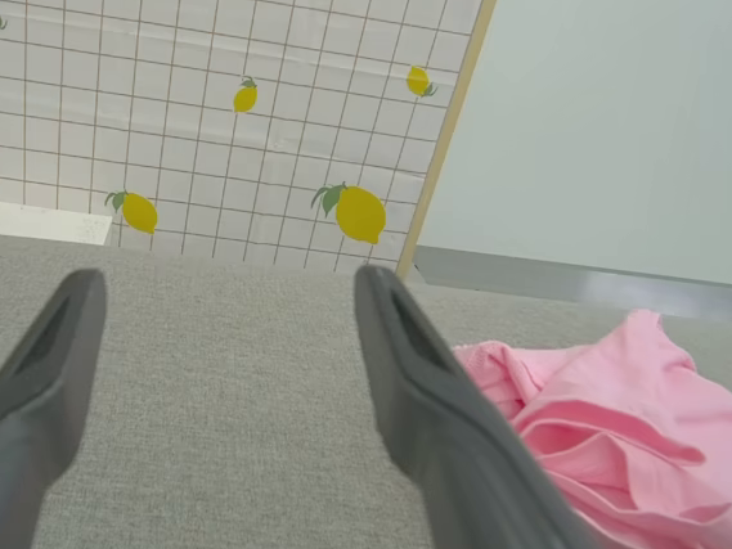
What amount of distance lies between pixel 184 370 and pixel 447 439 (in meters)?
0.252

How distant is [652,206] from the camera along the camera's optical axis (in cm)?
127.5

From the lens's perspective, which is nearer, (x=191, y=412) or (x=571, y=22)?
(x=191, y=412)

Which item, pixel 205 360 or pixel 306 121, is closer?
pixel 205 360

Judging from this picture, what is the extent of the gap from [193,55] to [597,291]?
91.6 cm

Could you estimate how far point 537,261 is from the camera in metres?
1.288

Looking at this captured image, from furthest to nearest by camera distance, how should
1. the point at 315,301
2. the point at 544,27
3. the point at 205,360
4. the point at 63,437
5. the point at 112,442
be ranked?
the point at 544,27 → the point at 315,301 → the point at 205,360 → the point at 112,442 → the point at 63,437

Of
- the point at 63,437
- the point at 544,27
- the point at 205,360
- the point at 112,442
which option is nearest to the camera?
the point at 63,437

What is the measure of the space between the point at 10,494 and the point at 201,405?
0.230 metres

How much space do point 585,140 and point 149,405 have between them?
1.045 meters

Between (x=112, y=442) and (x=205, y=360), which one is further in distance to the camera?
(x=205, y=360)

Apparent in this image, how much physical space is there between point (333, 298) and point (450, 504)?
0.354 m

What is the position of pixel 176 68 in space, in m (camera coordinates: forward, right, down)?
(0.800, -0.250, -0.281)

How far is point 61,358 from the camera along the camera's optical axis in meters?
0.079

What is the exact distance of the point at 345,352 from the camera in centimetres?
36.5

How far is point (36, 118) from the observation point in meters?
0.785

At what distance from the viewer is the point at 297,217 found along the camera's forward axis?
95.3 centimetres

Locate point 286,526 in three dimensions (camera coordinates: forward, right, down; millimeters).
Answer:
(248, -31, 98)

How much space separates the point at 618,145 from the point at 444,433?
1208 mm

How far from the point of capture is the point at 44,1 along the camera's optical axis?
713 mm

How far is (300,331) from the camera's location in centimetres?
37.2

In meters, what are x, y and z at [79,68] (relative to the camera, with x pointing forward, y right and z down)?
(0.766, -0.379, -0.280)

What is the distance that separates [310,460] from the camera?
0.925 ft
